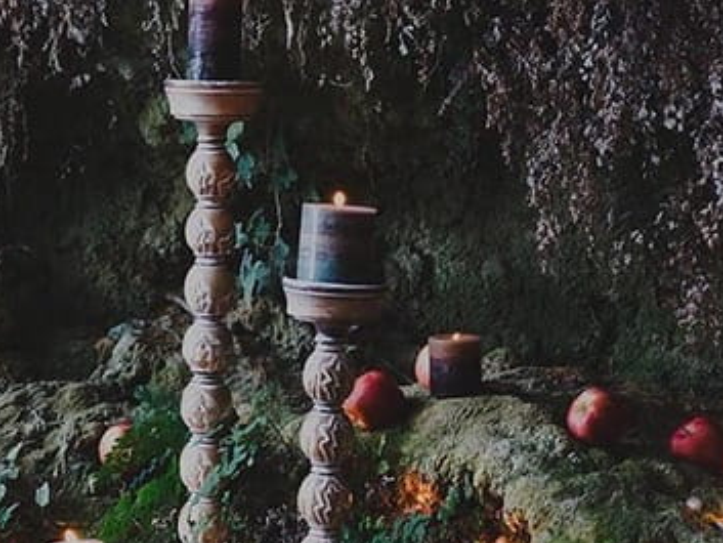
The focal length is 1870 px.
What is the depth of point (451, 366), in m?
4.990
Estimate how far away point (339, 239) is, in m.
4.320
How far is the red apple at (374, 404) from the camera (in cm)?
493.8
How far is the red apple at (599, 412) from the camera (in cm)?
474.6
